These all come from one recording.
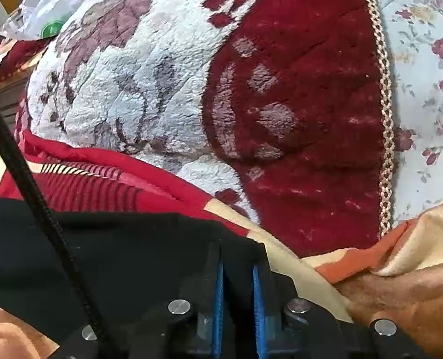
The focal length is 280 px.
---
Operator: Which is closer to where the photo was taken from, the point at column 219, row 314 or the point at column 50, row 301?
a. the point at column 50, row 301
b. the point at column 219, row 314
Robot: b.
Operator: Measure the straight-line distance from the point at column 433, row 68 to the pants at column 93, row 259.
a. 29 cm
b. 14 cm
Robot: a.
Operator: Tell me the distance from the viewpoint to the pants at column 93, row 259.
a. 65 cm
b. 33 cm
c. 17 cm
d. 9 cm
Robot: c.
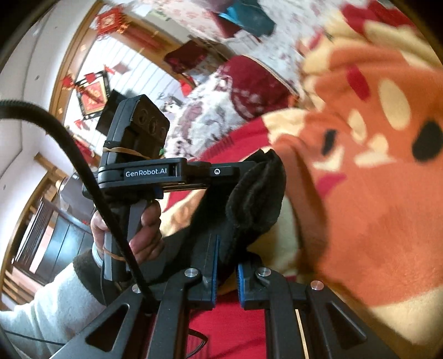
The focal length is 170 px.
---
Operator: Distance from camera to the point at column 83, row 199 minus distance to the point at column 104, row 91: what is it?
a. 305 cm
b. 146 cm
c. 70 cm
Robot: c.
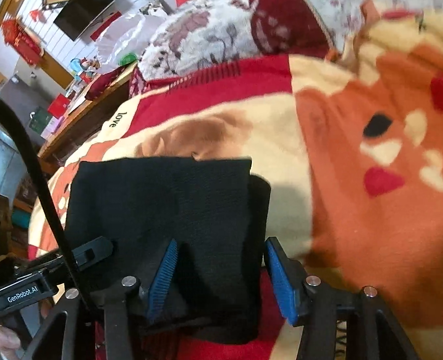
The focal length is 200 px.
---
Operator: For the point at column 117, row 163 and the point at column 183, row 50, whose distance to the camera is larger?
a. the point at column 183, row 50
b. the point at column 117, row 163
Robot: a.
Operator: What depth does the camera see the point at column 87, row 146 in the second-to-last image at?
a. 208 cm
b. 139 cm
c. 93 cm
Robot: a.
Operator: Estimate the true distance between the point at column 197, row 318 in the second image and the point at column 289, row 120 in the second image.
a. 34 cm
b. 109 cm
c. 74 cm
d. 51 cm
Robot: a.
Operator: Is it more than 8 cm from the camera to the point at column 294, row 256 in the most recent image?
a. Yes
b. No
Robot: a.
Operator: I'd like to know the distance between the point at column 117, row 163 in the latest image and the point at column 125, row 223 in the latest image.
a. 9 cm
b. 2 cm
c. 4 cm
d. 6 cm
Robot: d.
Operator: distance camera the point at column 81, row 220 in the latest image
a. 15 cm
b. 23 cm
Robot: a.
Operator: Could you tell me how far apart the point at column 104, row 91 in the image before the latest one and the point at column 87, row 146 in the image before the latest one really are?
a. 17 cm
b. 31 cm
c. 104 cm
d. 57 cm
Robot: c.
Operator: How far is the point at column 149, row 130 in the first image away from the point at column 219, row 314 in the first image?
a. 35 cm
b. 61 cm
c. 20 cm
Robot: c.
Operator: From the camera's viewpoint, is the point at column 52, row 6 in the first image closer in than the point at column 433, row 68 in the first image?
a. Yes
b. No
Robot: b.
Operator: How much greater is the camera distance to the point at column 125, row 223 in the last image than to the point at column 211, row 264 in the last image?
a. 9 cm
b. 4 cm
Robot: b.
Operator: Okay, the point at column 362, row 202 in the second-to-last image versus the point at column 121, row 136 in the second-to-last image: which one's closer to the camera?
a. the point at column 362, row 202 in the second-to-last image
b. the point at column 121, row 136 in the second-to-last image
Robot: a.
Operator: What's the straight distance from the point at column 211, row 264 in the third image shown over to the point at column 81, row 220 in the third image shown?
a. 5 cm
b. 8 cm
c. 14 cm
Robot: c.
